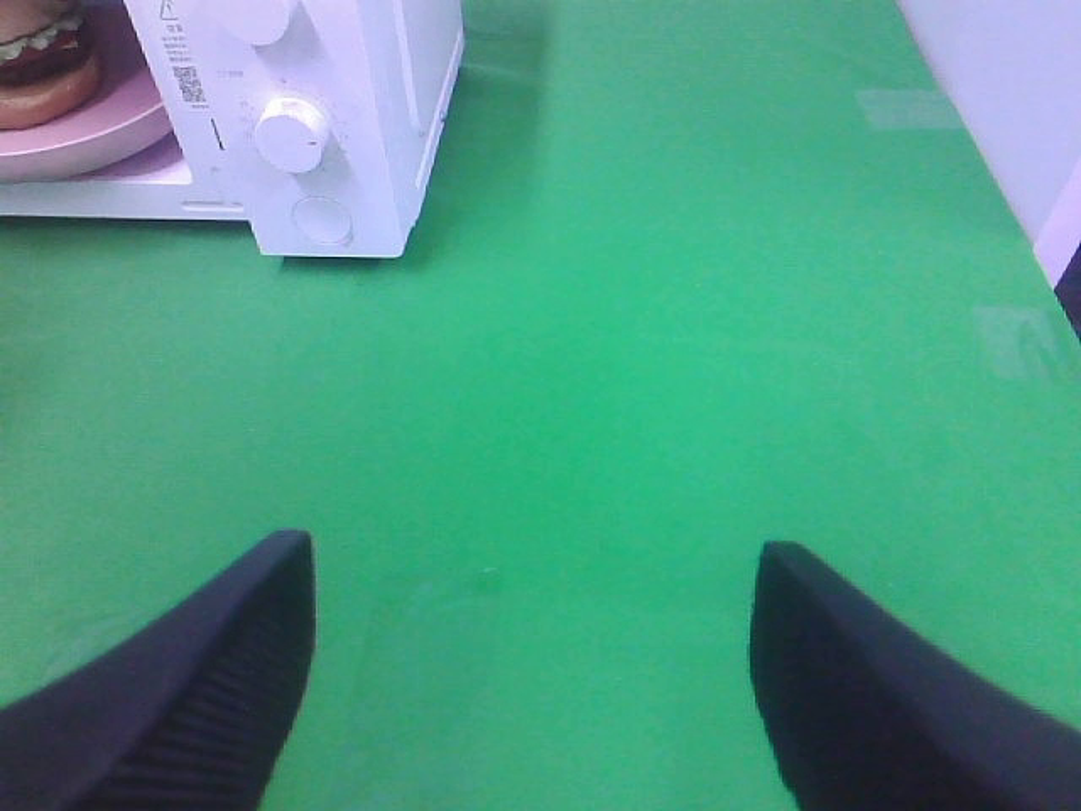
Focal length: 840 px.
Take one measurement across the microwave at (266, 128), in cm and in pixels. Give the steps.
True size ≈ 26.0 cm
Edges: (26, 128), (441, 128)
Apparent size = 441 - 26 = 415 px
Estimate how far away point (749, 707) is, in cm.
34.6
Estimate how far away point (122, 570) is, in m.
0.398
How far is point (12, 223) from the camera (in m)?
0.582
